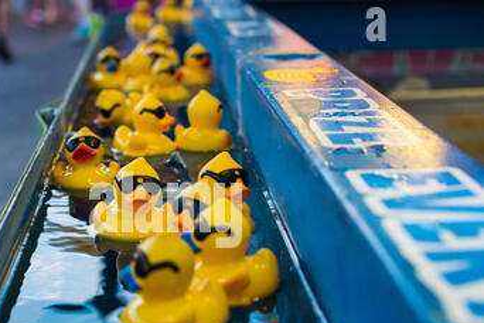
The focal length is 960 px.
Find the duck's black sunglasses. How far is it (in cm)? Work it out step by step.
Location: (228, 176)
Edges: (201, 174), (248, 177)
Span in the image = sqrt((248 - 201)**2 + (177 - 174)**2) = 47 px
Actual span ~ 3.8 cm
Distance = focal length * actual span / span in the image = 960 * 3.8 / 47 = 77.6 cm
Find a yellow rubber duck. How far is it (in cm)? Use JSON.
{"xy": [170, 295], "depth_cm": 64.5}
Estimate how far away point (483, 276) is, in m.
0.539
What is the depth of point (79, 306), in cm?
69.8
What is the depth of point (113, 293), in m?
0.712
